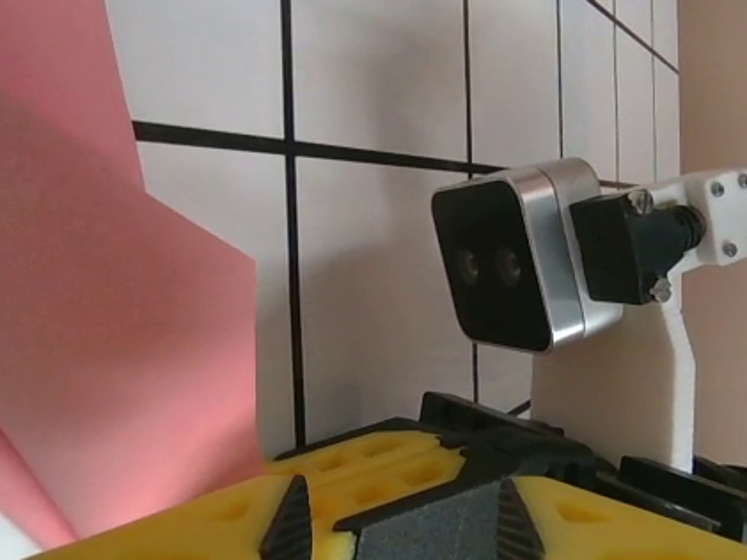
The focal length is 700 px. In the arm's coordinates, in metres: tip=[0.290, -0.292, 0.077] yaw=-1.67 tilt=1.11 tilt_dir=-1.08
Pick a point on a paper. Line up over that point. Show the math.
Paper: pixel (55, 328)
Where the gripper would land: (92, 448)
Gap right in the picture ~ -0.008 m
Gap up in the picture ~ 0.022 m
Picture right, in the arm's axes = (cos(yaw), sin(yaw)) = (cos(-1.67), sin(-1.67)) = (-0.099, -0.995)
Picture up, in the arm's axes = (-sin(yaw), cos(yaw)) = (0.995, -0.099)
Move = gap right * picture right + gap up * picture up = -0.008 * (-0.099, -0.995) + 0.022 * (0.995, -0.099) = (0.023, 0.006) m
Target = tip + move = (0.290, -0.292) + (0.023, 0.006) = (0.313, -0.286) m
Length of the move = sqrt(0.023**2 + 0.006**2) = 0.024 m
Lined up before moving (within 0.02 m)? 0.024 >= 0.02, so no
